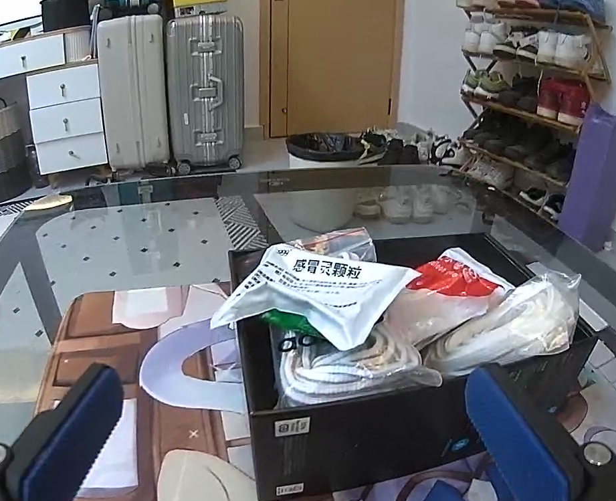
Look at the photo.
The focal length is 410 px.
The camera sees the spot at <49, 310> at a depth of 0.28 m.
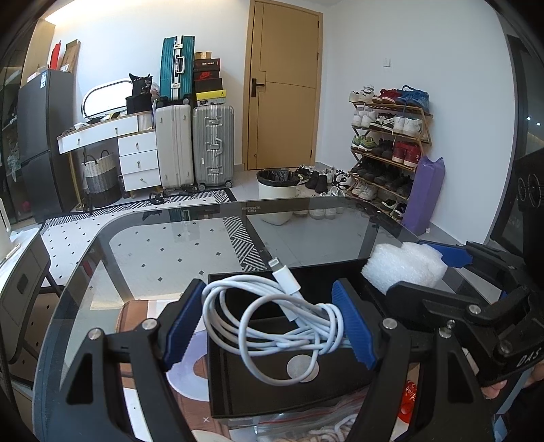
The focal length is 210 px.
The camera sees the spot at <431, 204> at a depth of 1.14 m.
